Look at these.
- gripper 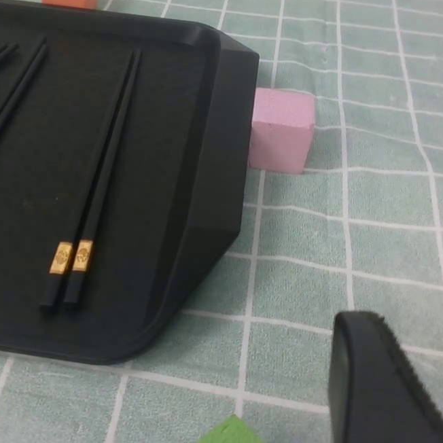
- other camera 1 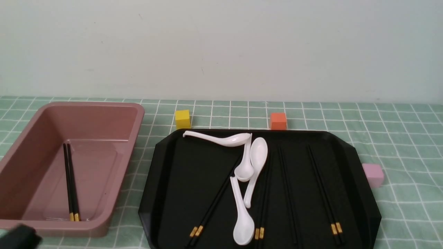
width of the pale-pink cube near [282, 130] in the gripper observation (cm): 3.5
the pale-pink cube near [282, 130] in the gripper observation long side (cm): 5.0
